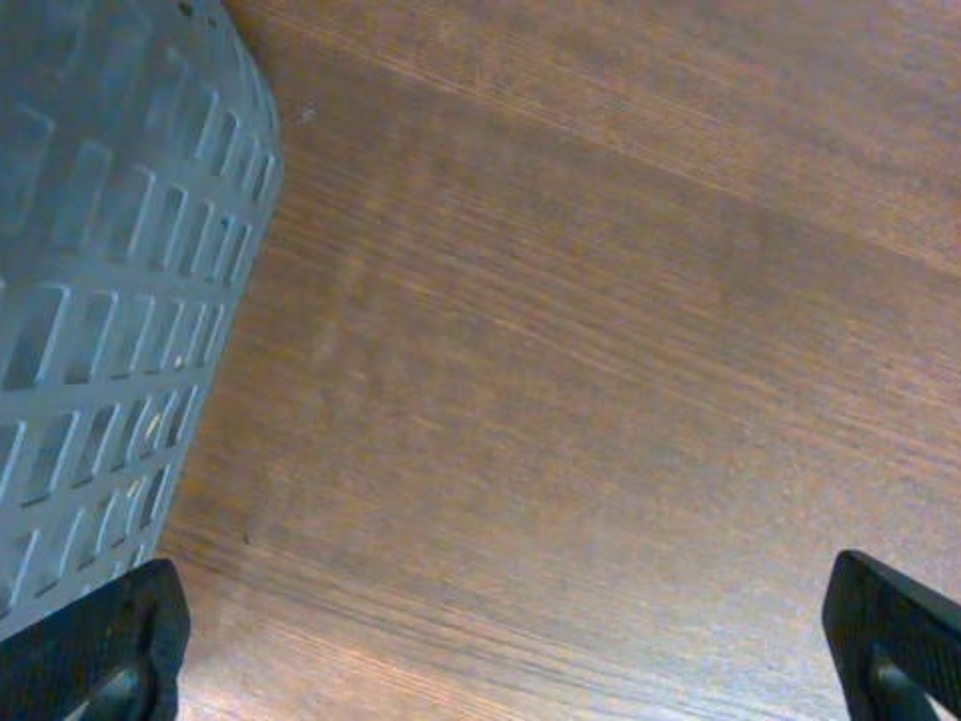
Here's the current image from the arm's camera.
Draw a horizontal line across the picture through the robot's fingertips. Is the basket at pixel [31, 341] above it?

yes

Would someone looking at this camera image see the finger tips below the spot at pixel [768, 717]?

no

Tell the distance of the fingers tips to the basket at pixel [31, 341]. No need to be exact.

14 centimetres

